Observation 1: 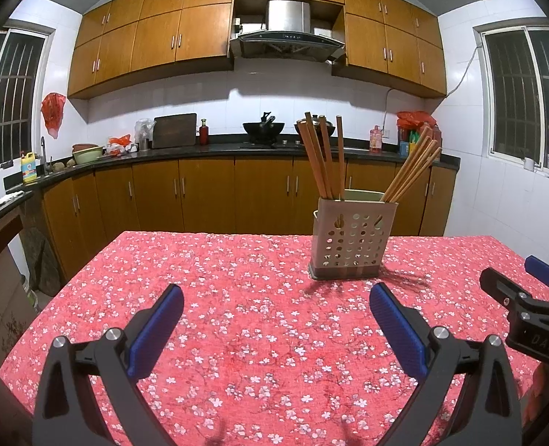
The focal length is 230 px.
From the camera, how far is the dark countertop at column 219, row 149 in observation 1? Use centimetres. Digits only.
147
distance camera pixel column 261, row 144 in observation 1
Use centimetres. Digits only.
162
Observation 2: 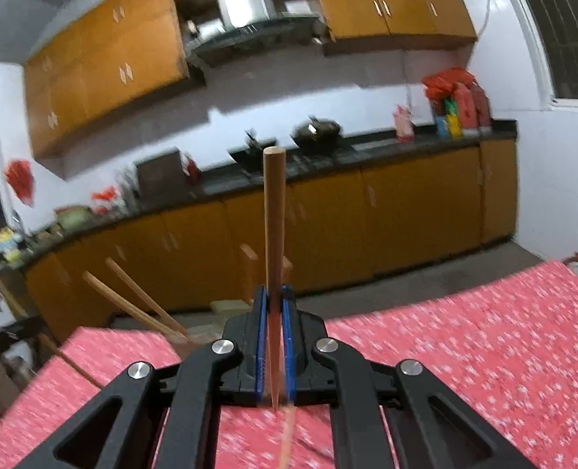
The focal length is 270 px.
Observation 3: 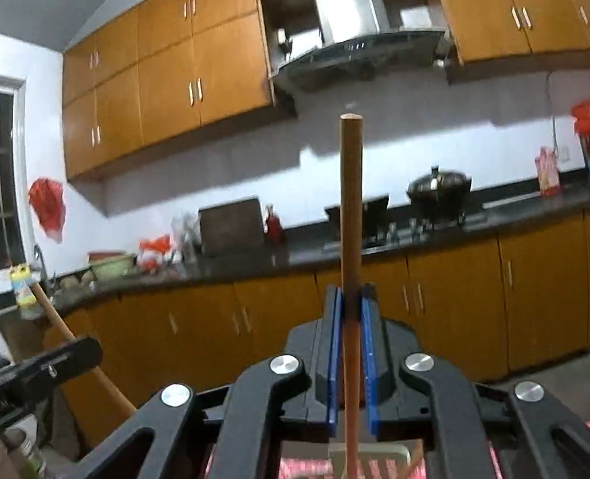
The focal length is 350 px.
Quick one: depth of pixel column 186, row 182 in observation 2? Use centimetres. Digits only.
192
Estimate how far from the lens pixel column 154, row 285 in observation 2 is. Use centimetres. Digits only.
162
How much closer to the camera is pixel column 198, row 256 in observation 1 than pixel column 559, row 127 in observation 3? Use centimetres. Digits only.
109
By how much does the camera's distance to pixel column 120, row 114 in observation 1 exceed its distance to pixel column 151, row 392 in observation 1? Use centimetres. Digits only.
151
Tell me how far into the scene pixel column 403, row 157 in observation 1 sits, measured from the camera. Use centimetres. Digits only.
162
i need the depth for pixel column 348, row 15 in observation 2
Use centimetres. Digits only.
122
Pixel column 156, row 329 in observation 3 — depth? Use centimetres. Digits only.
176
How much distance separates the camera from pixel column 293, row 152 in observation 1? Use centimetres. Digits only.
142
